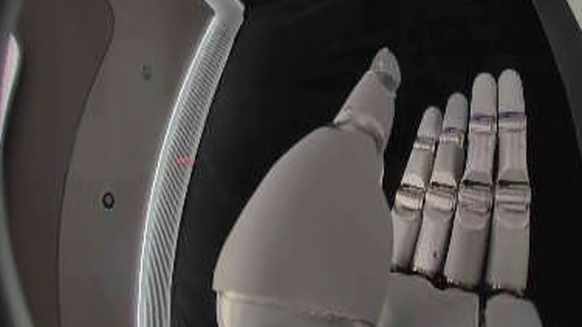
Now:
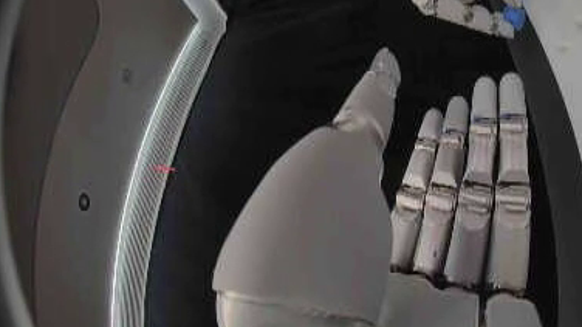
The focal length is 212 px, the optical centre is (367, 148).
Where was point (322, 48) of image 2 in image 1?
[345, 34]
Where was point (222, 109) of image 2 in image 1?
[243, 100]
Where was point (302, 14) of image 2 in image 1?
[321, 0]
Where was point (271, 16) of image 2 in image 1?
[289, 3]
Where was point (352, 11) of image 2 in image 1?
out of view
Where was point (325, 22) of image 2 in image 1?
[346, 7]
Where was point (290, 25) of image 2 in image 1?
[309, 12]
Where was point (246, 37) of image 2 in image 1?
[265, 27]
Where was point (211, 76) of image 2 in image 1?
[230, 68]
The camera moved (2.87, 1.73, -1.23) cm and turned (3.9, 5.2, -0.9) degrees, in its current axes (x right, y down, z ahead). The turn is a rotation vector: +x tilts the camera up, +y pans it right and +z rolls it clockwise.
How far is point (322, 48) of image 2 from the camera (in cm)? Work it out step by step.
Same point in image 1: (345, 34)
Lens distortion: too large to triangulate
Depth by eye ≈ 89.3 cm
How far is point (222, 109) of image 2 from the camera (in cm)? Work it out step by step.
Same point in image 1: (243, 100)
Lens distortion: too large to triangulate
Depth by eye ≈ 96.5 cm
